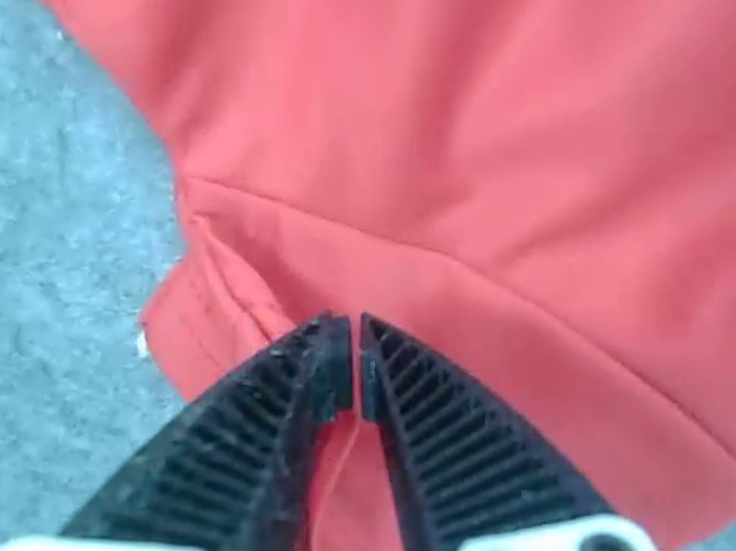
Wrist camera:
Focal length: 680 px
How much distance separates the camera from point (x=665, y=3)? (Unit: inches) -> 5.0
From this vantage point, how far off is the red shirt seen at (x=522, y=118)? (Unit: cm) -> 13.5
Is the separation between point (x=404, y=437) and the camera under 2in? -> no
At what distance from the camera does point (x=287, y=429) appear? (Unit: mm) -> 101
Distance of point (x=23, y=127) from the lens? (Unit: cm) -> 14.1
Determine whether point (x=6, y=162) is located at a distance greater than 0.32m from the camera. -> no
